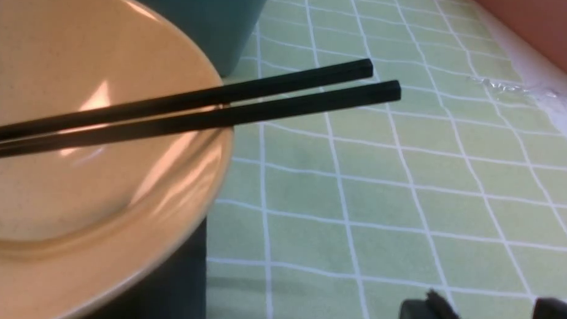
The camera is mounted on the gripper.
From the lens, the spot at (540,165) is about 0.408 meters away.
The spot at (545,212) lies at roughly 0.369 meters from the camera.
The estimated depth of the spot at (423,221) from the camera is 0.341 meters.
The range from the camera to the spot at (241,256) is 0.290 meters.
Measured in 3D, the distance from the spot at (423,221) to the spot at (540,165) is 0.126 meters.
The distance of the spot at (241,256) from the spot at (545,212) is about 0.211 meters.
